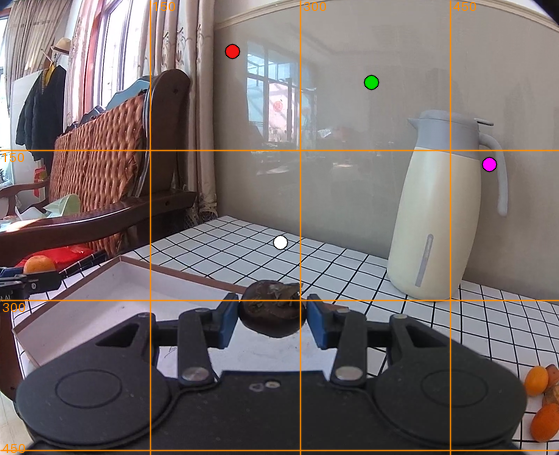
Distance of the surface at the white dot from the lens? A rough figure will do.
54 cm
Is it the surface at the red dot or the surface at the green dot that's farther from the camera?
The surface at the red dot
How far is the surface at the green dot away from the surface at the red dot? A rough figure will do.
38 cm
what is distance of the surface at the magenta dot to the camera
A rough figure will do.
33 cm
